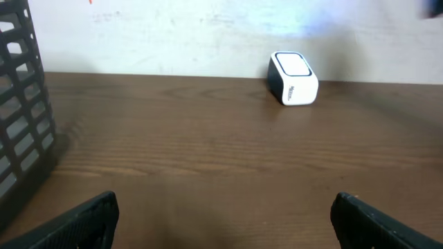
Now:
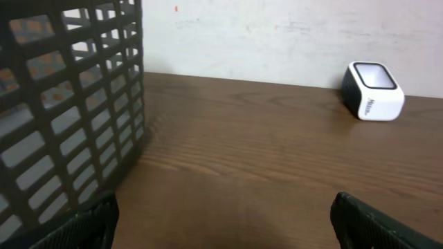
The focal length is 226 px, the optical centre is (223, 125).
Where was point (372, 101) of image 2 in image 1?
[293, 87]
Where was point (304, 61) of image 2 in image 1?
[232, 54]
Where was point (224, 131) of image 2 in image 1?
[154, 128]
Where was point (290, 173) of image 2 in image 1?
[220, 163]
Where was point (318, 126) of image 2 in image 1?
[247, 115]
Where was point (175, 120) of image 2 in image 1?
[98, 122]
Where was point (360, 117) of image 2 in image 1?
[284, 103]
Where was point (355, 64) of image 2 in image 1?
[276, 54]
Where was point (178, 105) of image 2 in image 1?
[103, 106]
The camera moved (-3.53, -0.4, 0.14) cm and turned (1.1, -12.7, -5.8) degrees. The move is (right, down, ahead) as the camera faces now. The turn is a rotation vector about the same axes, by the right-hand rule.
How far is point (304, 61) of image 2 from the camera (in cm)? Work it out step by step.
Match in image 1: (232, 54)
Lens distortion: small
Without the rotation = (232, 54) rotated by (-1.1, 12.7, 5.8) degrees = (290, 60)
Shift in x = 290 − 304 = -14 px
Pixels from centre = 290 − 223 = 67 px
Depth = (focal length × move right − pixels from centre × move ahead) / shift = (226 × (-3.53) − 67 × 0.14) / (-14) = (-797.78 − 9.38) / (-14) = -807.16 / (-14) = 57.7 cm
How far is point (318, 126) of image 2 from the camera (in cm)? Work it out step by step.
Match in image 1: (247, 115)
Lens distortion: small
Without the rotation = (247, 115) rotated by (-1.1, 12.7, 5.8) degrees = (300, 124)
Shift in x = 300 − 318 = -18 px
Pixels from centre = 300 − 223 = 77 px
Depth = (focal length × move right − pixels from centre × move ahead) / shift = (226 × (-3.53) − 77 × 0.14) / (-18) = (-797.78 − 10.78) / (-18) = -808.56 / (-18) = 44.9 cm
